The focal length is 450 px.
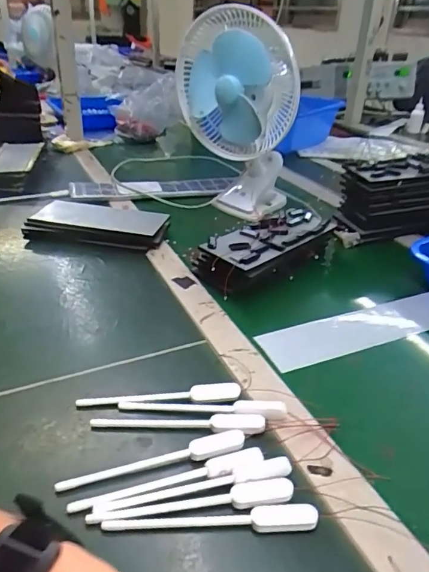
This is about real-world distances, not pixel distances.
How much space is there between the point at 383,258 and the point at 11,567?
0.563 m

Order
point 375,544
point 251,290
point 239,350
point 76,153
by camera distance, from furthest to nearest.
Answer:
1. point 76,153
2. point 251,290
3. point 239,350
4. point 375,544

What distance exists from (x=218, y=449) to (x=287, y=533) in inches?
2.97

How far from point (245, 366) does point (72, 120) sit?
912 millimetres

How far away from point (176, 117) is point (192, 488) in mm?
1163

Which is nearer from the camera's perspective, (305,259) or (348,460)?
(348,460)

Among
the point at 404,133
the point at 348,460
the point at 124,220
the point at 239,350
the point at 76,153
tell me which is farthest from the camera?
the point at 404,133

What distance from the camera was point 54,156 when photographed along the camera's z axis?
963 mm

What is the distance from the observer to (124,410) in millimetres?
396

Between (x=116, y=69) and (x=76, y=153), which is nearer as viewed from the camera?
(x=76, y=153)

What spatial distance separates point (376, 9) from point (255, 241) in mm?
1185

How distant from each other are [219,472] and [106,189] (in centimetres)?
60.2

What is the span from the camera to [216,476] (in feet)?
1.110

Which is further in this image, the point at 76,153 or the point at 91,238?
the point at 76,153

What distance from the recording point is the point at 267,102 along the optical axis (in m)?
0.693

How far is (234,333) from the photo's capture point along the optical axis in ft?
1.635

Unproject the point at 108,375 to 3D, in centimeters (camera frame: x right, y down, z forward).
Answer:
(-10.3, 8.7, 43.6)

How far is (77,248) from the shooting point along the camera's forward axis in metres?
0.643

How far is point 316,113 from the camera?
1110 mm

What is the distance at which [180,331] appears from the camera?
0.497m

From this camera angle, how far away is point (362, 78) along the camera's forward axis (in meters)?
1.475

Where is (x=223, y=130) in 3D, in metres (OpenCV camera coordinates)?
(0.014, -0.256, 0.730)

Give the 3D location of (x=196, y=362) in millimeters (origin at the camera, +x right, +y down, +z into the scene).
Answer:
(-18, 77, 452)
